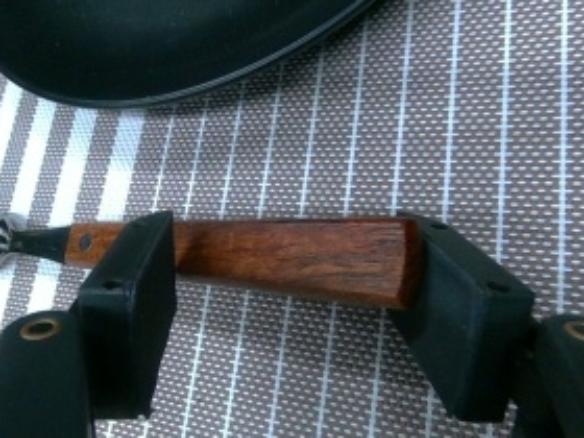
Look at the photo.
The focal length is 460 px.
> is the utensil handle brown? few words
Yes, reddish brown
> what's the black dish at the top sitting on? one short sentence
The black dish is sitting on a striped woven mat.
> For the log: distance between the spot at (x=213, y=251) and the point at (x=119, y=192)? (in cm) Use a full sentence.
The 3D distance between the spot at (x=213, y=251) and the point at (x=119, y=192) comes to 7.0 cm.
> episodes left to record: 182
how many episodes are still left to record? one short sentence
There are 182 episodes left to record.
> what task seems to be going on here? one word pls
Grasping
